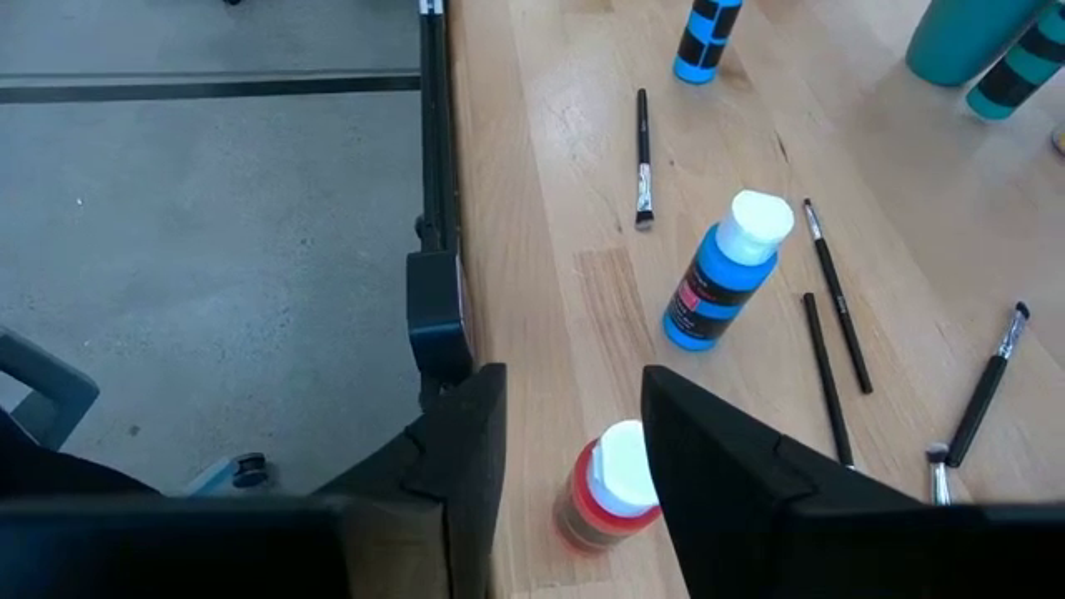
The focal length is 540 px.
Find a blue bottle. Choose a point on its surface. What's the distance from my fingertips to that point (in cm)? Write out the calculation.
Where the fingertips would meet: at (583, 388), depth ≈ 10.9 cm
Blue bottle: at (696, 64), depth ≈ 41.8 cm
Forward = object depth − fingertip depth = 41.8 − 10.9 = 30.9 cm
Right of the fingertips ≈ 11.8 cm
Down from the fingertips ≈ -19.8 cm
Total distance = √(forward² + right² + down²) = √(30.9² + 11.8² + (-19.8)²) = 38.5 cm
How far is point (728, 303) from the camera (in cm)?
25.9
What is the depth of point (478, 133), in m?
0.39
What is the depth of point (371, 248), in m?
1.36
